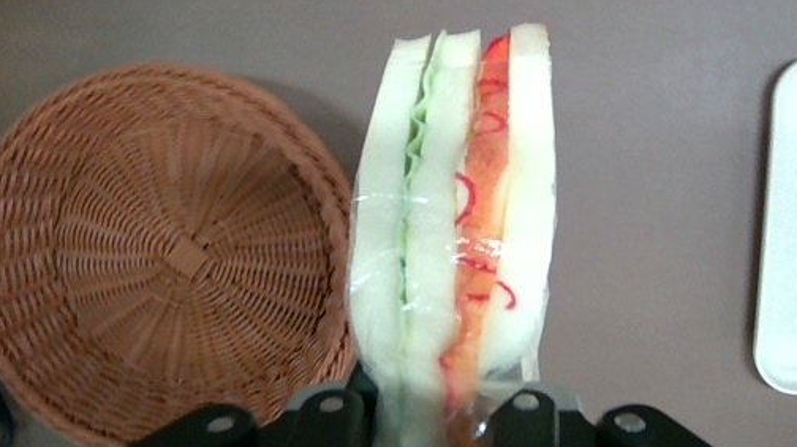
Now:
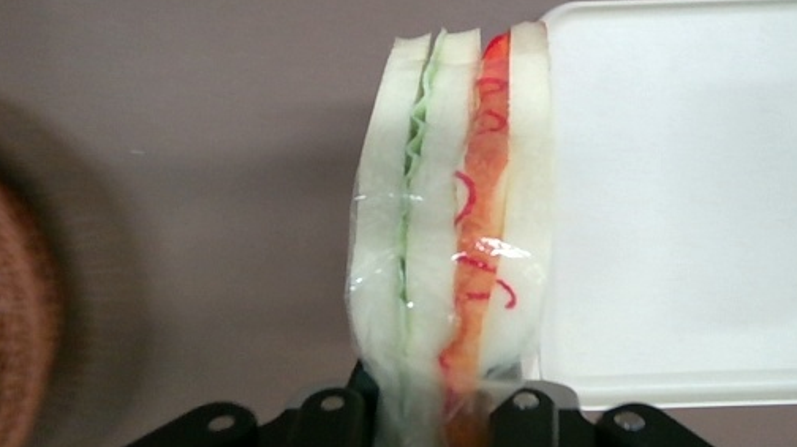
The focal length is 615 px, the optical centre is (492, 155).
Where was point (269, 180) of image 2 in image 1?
hidden
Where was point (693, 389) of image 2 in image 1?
out of view
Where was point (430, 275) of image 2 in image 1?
moved
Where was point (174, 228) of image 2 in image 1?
hidden
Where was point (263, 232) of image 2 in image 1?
hidden
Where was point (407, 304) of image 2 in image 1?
moved
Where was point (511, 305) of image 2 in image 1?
moved
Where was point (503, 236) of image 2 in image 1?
moved
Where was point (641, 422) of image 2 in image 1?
on the gripper
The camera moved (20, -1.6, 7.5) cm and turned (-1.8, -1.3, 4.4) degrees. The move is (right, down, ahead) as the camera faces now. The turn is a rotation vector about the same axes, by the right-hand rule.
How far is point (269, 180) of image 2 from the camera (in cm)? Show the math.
In image 1: hidden, so can't triangulate
Estimated depth: about 40.6 cm
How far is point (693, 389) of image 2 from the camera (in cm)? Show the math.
In image 1: out of view, so can't triangulate
Estimated depth: about 41.2 cm
